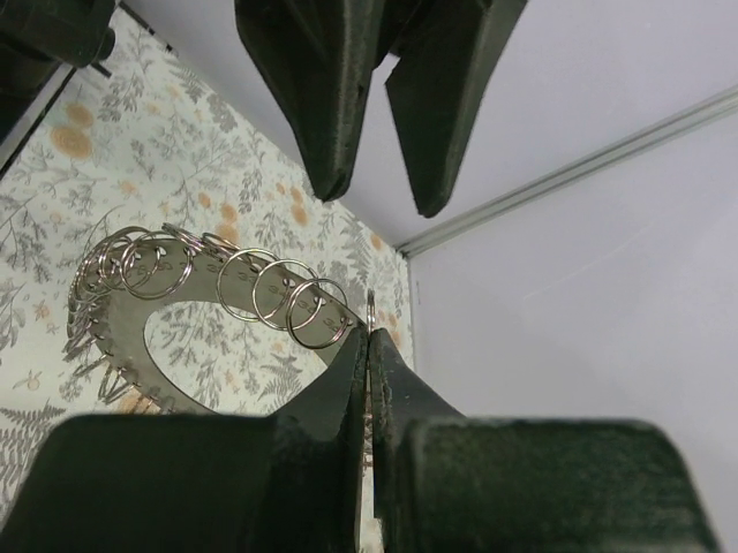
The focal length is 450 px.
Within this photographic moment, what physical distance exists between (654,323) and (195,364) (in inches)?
26.35

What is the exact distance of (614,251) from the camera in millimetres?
794

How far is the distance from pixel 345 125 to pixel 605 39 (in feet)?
2.54

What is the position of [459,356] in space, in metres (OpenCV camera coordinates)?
(0.171, 0.148, 0.891)

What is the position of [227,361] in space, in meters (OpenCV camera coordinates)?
(-0.172, 0.094, 0.533)

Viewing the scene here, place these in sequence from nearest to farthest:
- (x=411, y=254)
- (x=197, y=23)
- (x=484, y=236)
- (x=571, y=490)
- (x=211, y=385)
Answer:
(x=571, y=490) → (x=211, y=385) → (x=197, y=23) → (x=484, y=236) → (x=411, y=254)

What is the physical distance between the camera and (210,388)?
19.72 inches

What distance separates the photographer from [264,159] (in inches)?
29.12

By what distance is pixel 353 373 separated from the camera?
0.10 m

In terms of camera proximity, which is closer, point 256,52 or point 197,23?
point 256,52

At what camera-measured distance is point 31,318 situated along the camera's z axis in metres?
0.38

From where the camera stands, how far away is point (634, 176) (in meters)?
0.83

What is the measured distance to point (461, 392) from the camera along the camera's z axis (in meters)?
0.85

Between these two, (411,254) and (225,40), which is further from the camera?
(411,254)

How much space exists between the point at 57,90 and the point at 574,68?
0.74 m

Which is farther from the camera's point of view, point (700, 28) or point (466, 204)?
point (466, 204)

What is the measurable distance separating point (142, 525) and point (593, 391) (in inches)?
31.04

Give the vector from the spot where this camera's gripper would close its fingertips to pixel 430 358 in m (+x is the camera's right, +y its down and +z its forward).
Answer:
(0.119, 0.141, 0.783)

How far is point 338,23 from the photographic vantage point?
0.393 feet

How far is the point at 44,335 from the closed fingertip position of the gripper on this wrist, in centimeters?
36.9

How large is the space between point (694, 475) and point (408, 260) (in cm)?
68.6

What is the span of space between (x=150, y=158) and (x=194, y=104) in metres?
0.15

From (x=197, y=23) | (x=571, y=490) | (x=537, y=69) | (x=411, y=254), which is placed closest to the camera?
(x=571, y=490)

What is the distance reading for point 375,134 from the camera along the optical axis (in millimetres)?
849

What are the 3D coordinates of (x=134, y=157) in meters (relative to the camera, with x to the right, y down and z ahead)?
(-0.282, -0.147, 0.528)

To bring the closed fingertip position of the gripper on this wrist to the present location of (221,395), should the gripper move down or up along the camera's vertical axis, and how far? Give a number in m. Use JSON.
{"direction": "down", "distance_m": 0.111}

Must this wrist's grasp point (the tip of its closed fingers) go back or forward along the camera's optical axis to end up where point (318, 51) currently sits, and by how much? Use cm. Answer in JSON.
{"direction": "back", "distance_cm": 2.0}
